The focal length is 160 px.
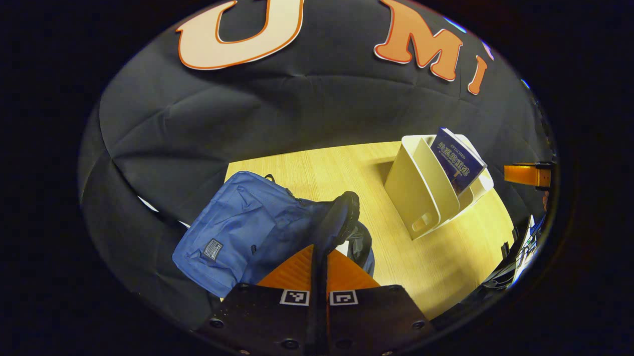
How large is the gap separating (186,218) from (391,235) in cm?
82.7

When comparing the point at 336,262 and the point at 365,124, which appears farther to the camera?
the point at 365,124

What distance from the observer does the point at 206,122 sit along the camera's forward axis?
327mm

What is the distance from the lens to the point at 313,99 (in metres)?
0.37

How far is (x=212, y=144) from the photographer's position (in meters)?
0.41

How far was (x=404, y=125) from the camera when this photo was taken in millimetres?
530

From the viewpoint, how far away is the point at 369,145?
2.031ft

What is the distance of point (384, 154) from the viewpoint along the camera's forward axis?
59.0 centimetres

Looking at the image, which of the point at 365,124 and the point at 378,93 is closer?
the point at 378,93

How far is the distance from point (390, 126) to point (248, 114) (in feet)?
1.58

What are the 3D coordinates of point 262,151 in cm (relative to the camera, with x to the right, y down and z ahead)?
(-18.5, -10.3, 51.7)

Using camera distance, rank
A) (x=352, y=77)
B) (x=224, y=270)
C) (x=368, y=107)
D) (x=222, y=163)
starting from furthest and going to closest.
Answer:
(x=222, y=163), (x=368, y=107), (x=352, y=77), (x=224, y=270)

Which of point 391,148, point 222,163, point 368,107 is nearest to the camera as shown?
point 368,107

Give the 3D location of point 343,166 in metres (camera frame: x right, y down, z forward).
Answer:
(0.092, -0.046, 0.550)

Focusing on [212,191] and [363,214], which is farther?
[212,191]

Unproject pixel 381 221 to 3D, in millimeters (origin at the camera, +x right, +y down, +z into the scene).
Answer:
(182, 136, 410)

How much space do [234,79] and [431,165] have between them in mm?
547

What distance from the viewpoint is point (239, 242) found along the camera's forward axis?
239 mm

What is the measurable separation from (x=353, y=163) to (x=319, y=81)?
1.113ft

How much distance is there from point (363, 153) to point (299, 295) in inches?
23.19

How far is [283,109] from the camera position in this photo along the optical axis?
383mm

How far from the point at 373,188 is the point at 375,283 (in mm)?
440

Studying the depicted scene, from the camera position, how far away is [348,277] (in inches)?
3.27
